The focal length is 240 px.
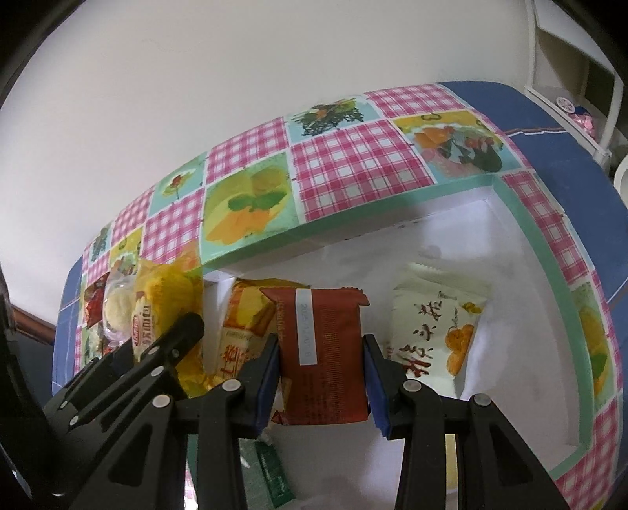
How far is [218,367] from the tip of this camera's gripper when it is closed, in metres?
0.068

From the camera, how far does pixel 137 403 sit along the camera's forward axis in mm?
60

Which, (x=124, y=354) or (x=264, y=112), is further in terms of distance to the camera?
(x=264, y=112)

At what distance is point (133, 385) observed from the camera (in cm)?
7.6

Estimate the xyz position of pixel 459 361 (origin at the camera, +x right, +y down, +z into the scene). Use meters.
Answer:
(0.080, 0.048, 0.114)

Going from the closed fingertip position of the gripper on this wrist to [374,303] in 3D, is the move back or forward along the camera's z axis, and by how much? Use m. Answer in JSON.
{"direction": "forward", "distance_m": 0.036}

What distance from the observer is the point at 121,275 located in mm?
239

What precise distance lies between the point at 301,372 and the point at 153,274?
0.371 ft

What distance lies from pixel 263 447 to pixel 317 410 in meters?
0.072

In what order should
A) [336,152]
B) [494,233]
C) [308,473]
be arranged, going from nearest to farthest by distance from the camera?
[308,473] → [494,233] → [336,152]

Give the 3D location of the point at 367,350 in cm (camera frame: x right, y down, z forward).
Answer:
(2.1, 3.2, 9.9)

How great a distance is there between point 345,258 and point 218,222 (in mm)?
151

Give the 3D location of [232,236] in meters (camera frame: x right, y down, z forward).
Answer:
(-0.087, -0.040, 0.230)

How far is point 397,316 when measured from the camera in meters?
0.139

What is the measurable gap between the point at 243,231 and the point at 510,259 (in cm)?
24.0

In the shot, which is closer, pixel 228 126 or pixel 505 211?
pixel 505 211

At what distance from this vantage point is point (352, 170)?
217 millimetres

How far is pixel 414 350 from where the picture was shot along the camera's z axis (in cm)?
12.6

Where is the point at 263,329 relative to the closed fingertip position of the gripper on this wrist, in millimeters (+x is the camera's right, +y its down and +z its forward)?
(-34, -5, 10)

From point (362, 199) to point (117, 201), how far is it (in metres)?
0.458

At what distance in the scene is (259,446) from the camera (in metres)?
0.125

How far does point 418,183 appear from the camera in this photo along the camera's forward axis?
19.2 centimetres

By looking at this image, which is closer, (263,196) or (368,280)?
(368,280)

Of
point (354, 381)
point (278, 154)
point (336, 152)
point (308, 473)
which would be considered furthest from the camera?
point (278, 154)

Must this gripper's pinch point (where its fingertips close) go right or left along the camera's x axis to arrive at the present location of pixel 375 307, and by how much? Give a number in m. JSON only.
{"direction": "right", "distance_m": 0.039}

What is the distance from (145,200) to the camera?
12.61 inches

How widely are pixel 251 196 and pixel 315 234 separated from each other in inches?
4.20
